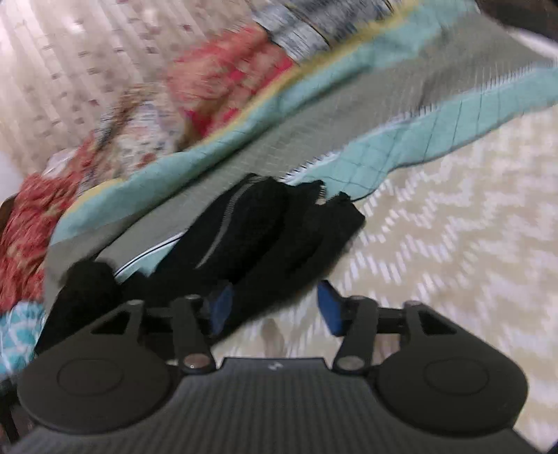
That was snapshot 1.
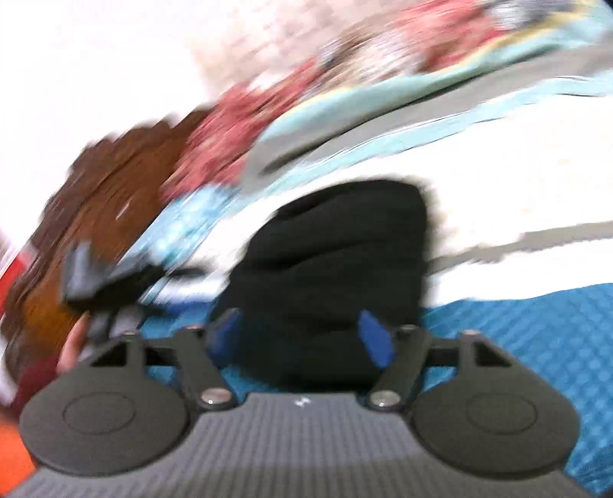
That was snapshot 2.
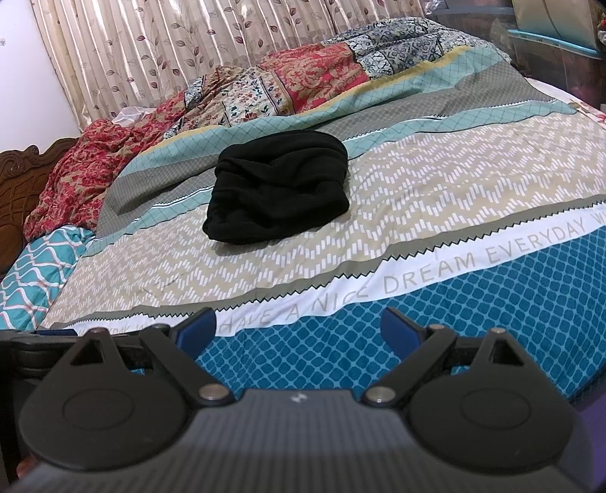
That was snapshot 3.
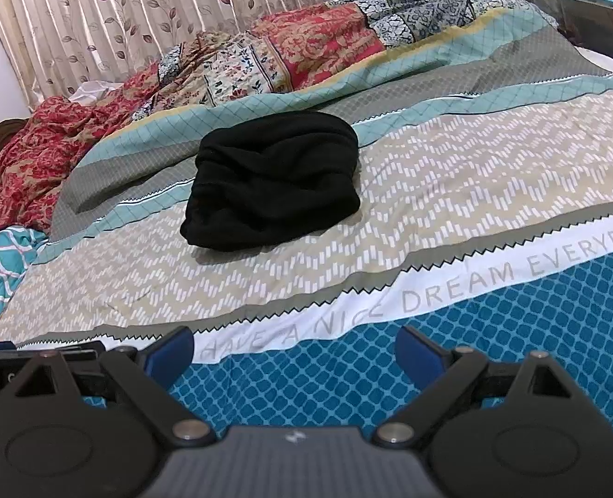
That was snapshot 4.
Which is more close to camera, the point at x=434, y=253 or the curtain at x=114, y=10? point at x=434, y=253
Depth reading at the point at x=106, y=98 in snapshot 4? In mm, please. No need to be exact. 979
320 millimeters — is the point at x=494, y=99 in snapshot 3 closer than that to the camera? no
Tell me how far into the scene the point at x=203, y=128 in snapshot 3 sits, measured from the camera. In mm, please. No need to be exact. 700
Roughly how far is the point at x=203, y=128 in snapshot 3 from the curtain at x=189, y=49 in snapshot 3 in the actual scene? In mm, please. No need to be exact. 742
